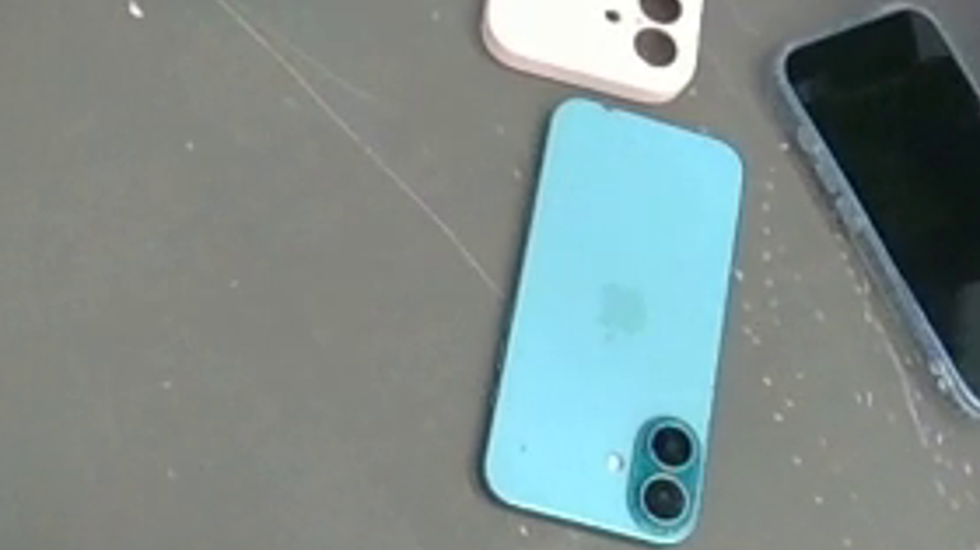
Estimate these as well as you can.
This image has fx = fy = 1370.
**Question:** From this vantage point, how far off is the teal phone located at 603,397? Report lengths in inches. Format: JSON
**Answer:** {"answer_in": 17.1}

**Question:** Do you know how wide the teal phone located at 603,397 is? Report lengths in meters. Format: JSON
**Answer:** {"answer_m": 0.068}

